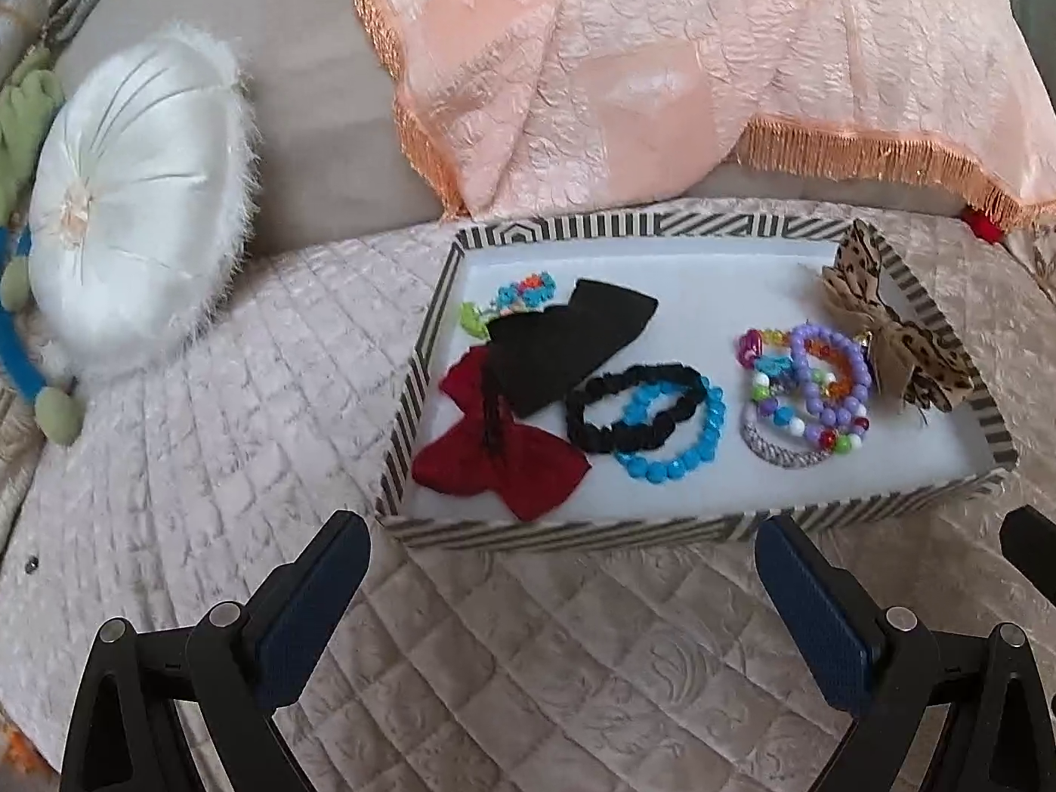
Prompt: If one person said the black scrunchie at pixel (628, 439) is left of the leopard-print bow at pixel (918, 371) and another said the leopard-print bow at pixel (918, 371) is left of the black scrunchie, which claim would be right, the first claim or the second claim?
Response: the first claim

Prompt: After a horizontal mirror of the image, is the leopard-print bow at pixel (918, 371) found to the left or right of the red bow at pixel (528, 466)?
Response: left

